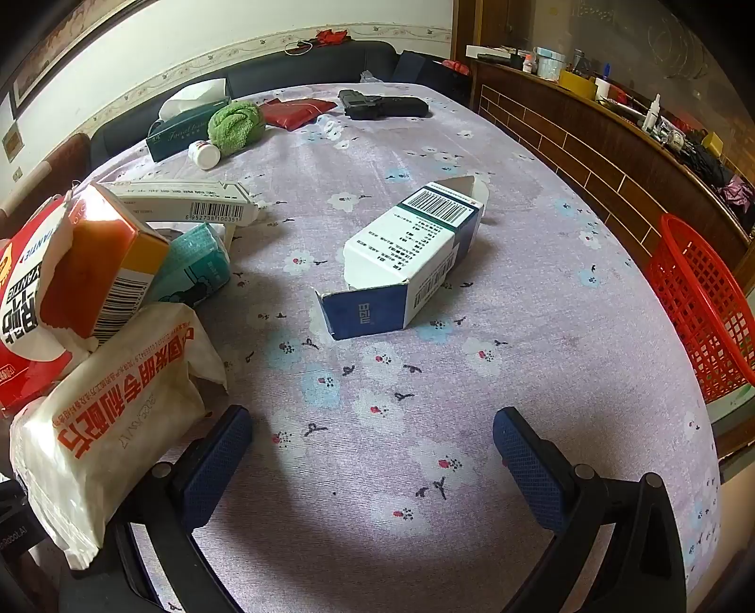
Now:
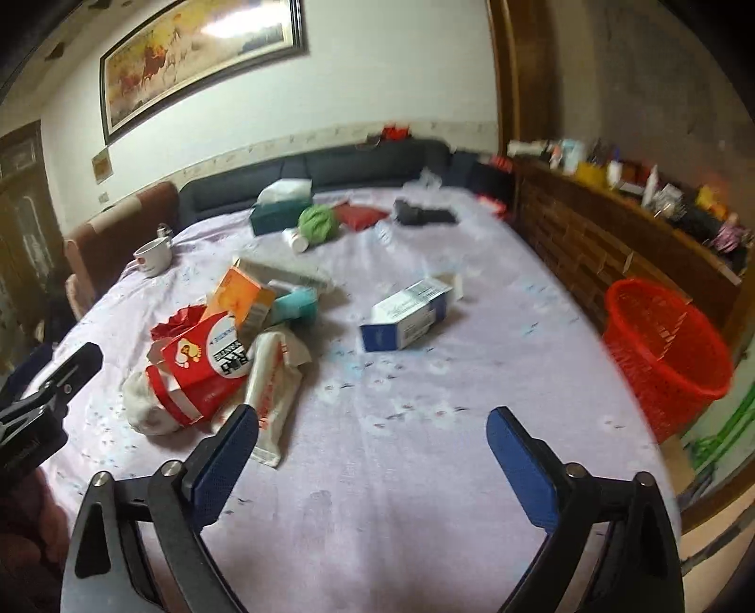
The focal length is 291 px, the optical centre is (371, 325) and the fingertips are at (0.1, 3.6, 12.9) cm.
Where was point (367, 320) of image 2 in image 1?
[333, 271]
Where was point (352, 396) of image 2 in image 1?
[332, 453]
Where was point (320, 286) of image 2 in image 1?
[236, 216]
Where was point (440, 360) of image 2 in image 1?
[484, 345]
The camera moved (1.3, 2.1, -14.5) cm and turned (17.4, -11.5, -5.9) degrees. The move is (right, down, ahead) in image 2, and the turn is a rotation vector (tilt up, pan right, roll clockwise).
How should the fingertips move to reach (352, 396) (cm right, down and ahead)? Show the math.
Match in image 1: (332, 453)
Lens distortion: small
Corrected for the turn = (332, 453) rotated by (-17.4, 11.5, 5.9) degrees = (368, 574)
Parallax in y = 574 - 396 = 178 px
Pixels from centre = 574 - 325 = 249 px
Depth = (focal length * move down - pixels from centre * move ahead) / parallax = (291 * 2.1 - 249 * (-14.5)) / 178 = (611.1 - (-3610.5)) / 178 = 4221.6 / 178 = 23.7 cm
Right of the camera = (x - centre x) * depth / focal length = (352 - 371) * 23.7 / 291 = -1.5 cm
Down from the camera = (y - centre y) * depth / focal length = (396 - 325) * 23.7 / 291 = 5.8 cm
Offset = (right, down, depth) - fingertips = (-1.5, 5.8, 23.7) - (0.1, 3.6, 12.9) = (-1.6, 2.2, 10.8) cm
Between the fingers? no
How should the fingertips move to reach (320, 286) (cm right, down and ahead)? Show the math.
Match in image 1: (236, 216)
Lens distortion: too large to triangulate
Estimated depth ~ 31.6 cm
Right of the camera ~ -5.7 cm
Down from the camera ~ -4.3 cm
Offset = (right, down, depth) - fingertips = (-5.7, -4.3, 31.6) - (0.1, 3.6, 12.9) = (-5.8, -7.9, 18.7) cm
Between the fingers? no
